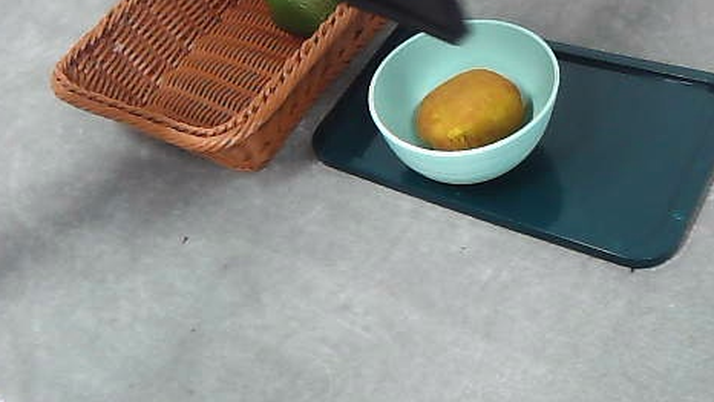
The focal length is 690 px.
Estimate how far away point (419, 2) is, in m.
0.35
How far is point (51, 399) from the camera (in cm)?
43.2
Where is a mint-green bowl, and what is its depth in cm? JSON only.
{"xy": [463, 163], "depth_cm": 42.2}
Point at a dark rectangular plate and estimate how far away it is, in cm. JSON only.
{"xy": [628, 157], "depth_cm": 45.0}
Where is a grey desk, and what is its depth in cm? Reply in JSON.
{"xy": [370, 358], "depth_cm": 40.8}
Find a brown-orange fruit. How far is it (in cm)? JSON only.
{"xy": [471, 109], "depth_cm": 44.3}
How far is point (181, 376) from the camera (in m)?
0.42
